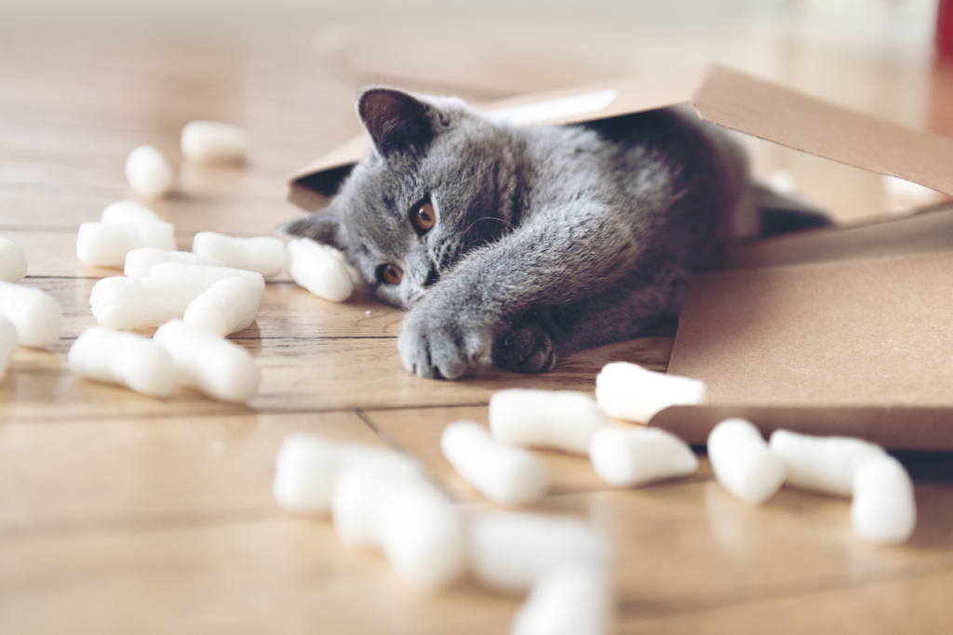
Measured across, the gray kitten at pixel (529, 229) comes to 11.2 cm.
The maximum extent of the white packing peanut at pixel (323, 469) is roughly 4.5 cm.
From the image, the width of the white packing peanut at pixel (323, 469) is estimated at 2.5 cm.
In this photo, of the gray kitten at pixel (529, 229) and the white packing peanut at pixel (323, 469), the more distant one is the gray kitten.
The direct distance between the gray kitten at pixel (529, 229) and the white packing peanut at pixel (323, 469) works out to 17.7 cm.
